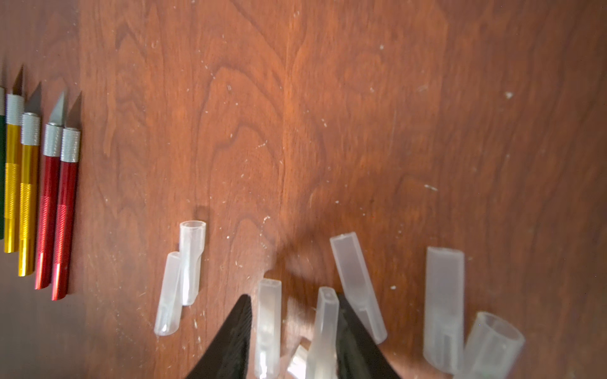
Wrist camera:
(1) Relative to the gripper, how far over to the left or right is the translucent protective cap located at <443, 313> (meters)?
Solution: Roughly 0.059 m to the right for the translucent protective cap located at <443, 313>.
